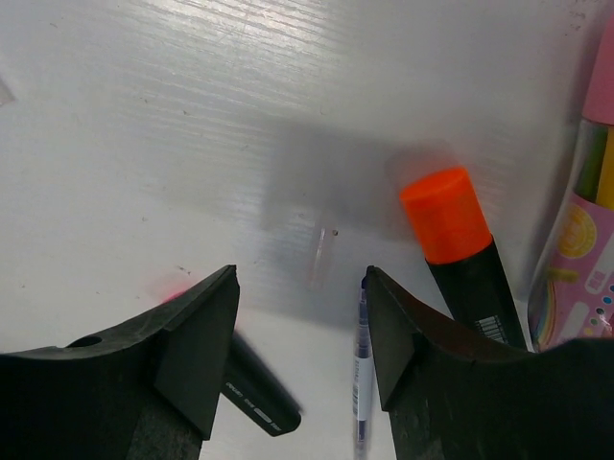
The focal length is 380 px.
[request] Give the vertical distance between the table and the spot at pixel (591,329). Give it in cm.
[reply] 4
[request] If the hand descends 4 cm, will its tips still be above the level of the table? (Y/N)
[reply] N.
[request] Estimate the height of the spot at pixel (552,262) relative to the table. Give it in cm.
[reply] 2
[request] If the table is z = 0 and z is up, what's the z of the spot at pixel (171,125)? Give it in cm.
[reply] 0
